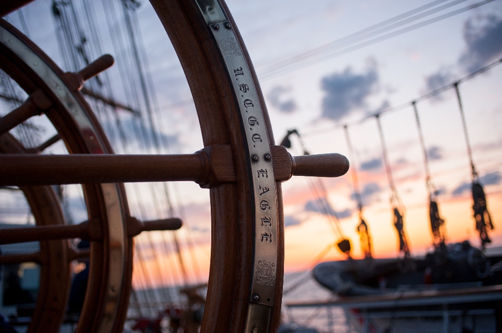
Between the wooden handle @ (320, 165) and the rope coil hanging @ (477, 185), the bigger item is the rope coil hanging.
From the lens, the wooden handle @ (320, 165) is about 1.4 m away.
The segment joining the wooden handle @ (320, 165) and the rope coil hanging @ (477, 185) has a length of 3.2 m.
